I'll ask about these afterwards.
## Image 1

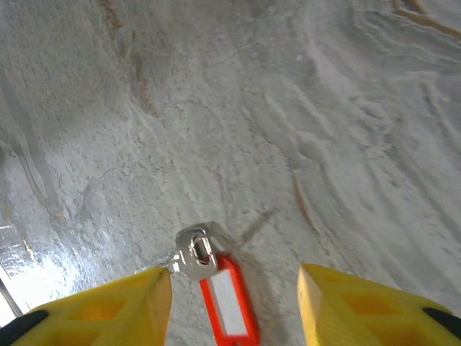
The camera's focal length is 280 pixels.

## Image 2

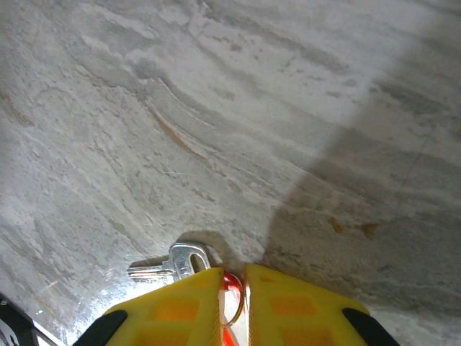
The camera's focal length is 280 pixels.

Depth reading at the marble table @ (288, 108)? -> 7.2 centimeters
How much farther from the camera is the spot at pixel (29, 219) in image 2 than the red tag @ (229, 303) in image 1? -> 3.4 centimeters
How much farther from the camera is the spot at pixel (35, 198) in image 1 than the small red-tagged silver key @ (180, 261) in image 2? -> 7.5 centimeters
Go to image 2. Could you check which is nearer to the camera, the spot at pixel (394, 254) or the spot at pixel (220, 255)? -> the spot at pixel (394, 254)
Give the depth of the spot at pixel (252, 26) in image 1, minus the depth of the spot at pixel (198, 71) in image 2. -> 3.9 centimeters
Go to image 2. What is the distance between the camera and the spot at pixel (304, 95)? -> 6.9 centimeters
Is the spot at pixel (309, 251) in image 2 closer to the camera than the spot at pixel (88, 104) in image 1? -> yes
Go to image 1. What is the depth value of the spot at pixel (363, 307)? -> 7.3 centimeters
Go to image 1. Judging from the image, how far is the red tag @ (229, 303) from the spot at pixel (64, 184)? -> 12.3 centimeters
